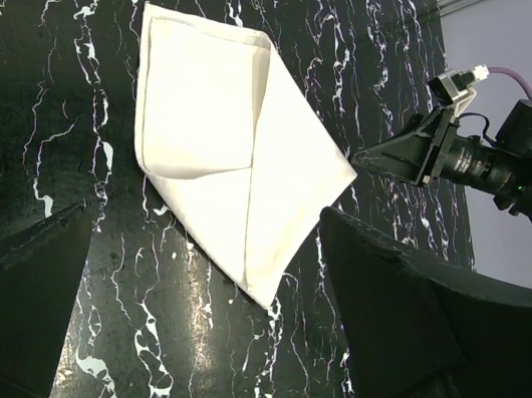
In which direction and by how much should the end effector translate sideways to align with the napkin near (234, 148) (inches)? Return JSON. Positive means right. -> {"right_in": 1.0}
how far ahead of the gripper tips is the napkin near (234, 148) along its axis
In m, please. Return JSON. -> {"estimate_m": 0.227}
